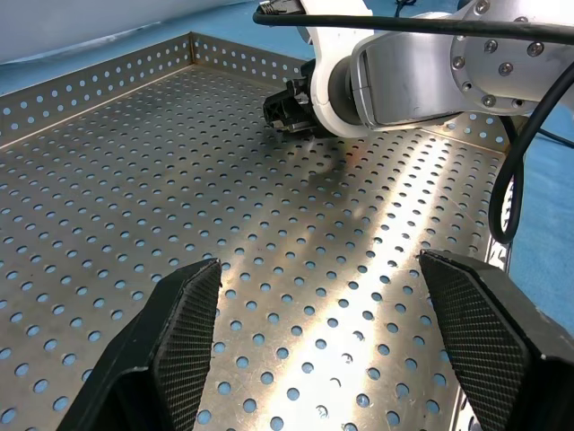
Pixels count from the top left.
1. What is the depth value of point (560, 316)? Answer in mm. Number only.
207
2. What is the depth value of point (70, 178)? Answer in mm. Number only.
276
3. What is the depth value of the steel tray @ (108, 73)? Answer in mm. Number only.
373
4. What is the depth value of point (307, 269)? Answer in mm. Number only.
222
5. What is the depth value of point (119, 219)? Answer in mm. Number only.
248
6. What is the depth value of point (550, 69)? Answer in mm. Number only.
151
